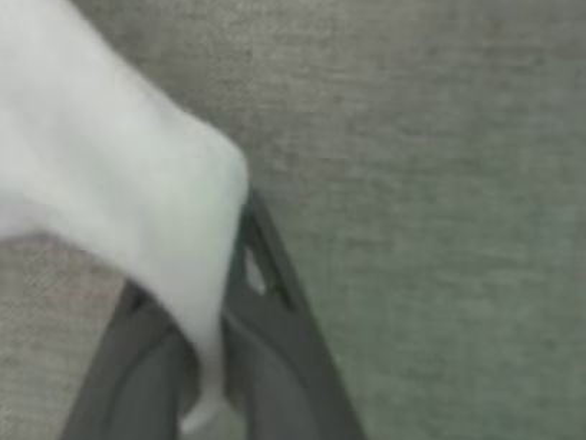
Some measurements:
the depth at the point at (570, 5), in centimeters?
10.4

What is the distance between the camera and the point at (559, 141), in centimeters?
10.7

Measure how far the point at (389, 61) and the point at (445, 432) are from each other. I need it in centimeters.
5.8

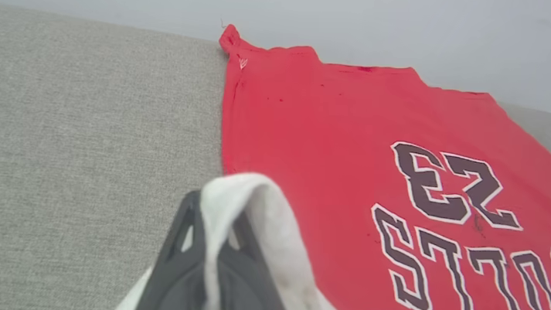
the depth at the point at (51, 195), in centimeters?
19.4

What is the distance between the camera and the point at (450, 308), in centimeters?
22.2

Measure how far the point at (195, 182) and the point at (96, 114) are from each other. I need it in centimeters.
9.1

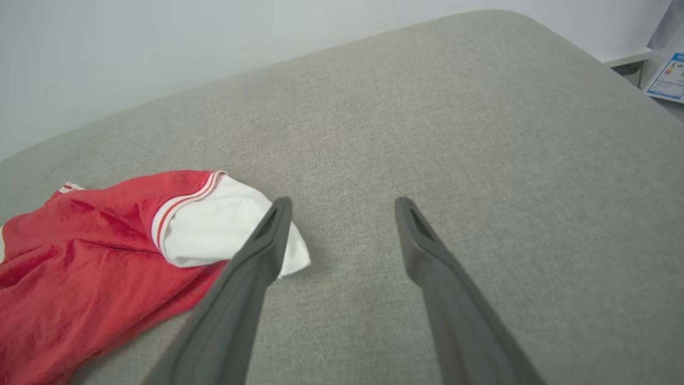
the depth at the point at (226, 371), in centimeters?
5.4

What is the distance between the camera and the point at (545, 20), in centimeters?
56.7

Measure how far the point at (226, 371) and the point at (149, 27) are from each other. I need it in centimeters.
68.3

